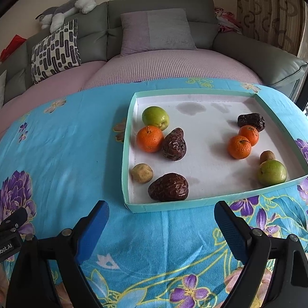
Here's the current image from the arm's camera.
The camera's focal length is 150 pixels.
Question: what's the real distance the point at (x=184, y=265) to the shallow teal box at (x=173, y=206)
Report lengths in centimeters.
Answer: They're about 6.8 cm apart.

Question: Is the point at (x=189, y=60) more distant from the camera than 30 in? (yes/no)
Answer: no

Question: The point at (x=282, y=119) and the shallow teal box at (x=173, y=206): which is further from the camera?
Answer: The point at (x=282, y=119) is the farther one.

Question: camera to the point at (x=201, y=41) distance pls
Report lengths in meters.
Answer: Depth: 0.702 m.

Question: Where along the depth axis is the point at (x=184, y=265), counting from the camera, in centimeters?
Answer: About 11.6 cm.

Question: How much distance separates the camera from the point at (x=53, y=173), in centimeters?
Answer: Approximately 20.5 cm.

